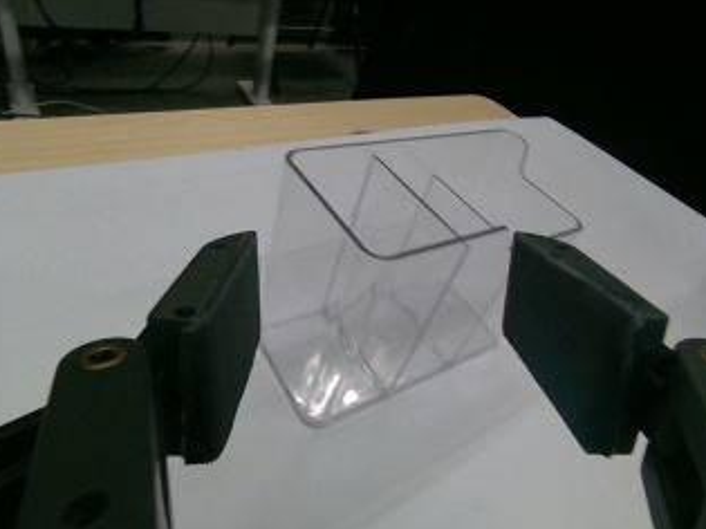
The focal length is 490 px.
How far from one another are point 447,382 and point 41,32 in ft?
6.068

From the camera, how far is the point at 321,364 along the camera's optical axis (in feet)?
0.642

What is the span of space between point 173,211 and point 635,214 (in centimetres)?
39.6

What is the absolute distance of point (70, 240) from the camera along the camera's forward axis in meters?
0.254

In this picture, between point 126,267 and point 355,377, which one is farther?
point 126,267

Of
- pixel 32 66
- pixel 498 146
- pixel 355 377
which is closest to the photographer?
pixel 355 377

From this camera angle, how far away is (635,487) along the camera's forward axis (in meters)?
0.227

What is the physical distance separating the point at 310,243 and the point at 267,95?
66.48 inches

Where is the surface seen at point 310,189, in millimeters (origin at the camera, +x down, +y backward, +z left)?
(-25, -165, 14)

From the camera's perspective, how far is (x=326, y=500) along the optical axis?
7.45 inches

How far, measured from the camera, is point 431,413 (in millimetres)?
230

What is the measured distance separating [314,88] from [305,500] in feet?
6.147

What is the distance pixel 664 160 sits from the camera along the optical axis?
66.9cm

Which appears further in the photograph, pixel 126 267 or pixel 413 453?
pixel 126 267

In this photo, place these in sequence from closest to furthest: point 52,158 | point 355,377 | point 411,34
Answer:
point 355,377, point 52,158, point 411,34

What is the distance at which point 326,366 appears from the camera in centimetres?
19.4

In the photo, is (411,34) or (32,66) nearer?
(411,34)

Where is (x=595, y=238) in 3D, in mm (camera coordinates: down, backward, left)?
(-21, -389, -194)

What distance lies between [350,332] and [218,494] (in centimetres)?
8.1

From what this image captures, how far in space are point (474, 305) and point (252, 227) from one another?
0.149 m

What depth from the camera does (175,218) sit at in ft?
0.939

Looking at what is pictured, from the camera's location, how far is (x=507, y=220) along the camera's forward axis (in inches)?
9.59

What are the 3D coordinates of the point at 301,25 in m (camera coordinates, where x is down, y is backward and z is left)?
(-1.030, -2.091, 0.222)
